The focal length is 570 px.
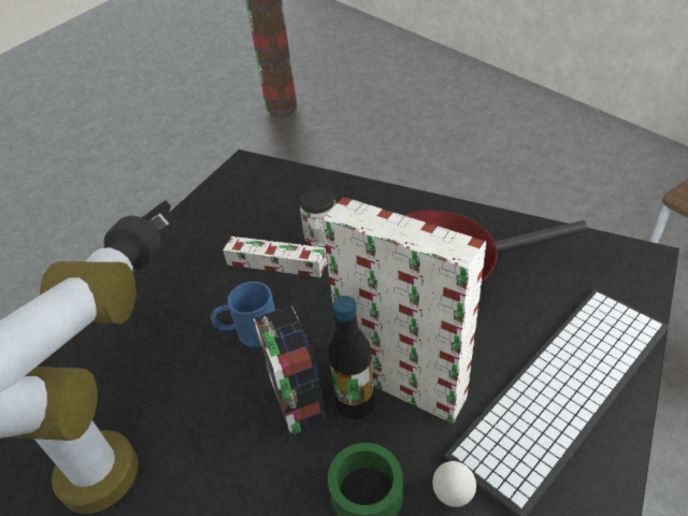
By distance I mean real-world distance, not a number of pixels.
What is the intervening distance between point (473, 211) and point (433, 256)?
0.60 m

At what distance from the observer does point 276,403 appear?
2.995 feet

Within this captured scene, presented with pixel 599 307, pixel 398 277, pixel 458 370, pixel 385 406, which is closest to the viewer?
pixel 398 277

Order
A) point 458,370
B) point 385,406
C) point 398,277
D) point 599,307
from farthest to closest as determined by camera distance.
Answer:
point 599,307 → point 385,406 → point 458,370 → point 398,277

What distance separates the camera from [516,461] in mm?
796

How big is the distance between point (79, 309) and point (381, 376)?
447 mm

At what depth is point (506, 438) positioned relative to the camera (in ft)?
2.70

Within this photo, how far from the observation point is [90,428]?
0.76m

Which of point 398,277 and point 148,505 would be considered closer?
point 398,277

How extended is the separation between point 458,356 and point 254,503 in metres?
0.35

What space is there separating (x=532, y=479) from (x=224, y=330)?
54.8 centimetres

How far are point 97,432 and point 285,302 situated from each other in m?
0.41

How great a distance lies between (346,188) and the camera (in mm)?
1325

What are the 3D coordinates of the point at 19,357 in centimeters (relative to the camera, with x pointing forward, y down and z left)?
(61.8, 10.9, 35.4)

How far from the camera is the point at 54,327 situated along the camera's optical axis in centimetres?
67.8

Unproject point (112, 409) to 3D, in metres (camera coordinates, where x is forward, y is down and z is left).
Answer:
(0.928, 0.247, 0.379)

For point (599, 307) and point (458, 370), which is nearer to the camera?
point (458, 370)

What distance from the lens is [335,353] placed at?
78.9 centimetres

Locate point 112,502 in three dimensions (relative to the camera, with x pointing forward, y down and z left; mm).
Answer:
(803, 346, 328)

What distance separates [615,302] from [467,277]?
0.47 metres

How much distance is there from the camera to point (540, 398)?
0.87 metres

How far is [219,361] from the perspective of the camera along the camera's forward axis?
98.3 centimetres
